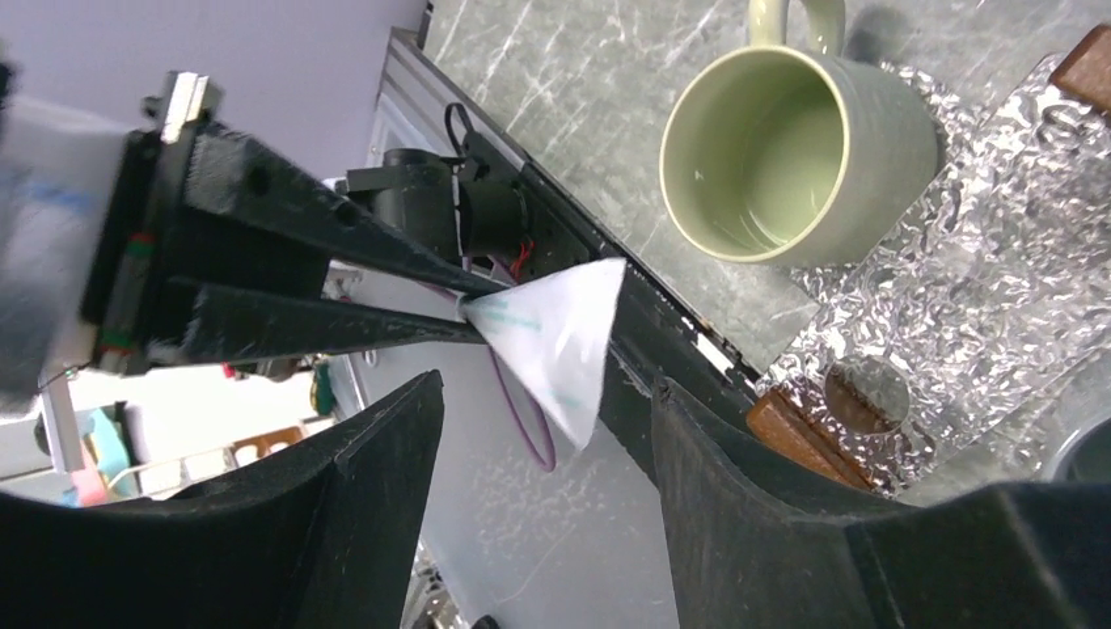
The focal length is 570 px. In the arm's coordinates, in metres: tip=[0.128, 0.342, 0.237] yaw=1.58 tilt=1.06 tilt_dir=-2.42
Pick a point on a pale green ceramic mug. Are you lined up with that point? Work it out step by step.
Pale green ceramic mug: at (799, 147)
Where the gripper would land, going straight down: (566, 378)
Gap right in the picture ≈ -0.048 m (measured parallel to the ground, though from here the point appears right of the landing spot)
Gap up in the picture ≈ 0.084 m
Picture right, in the arm's axes = (cos(yaw), sin(yaw)) = (cos(1.58), sin(1.58)) = (-0.009, 1.000)
Picture up, in the arm's axes = (-sin(yaw), cos(yaw)) = (-1.000, -0.009)
Move = gap right · picture right + gap up · picture up = -0.048 · (-0.009, 1.000) + 0.084 · (-1.000, -0.009) = (-0.084, -0.049) m
Goal = tip + move = (0.128, 0.342) + (-0.084, -0.049) = (0.044, 0.293) m
Length of the move = √((-0.084)² + (-0.049)²) = 0.097 m
Lined up (within 0.02 m)? 0.097 ≥ 0.02, so no
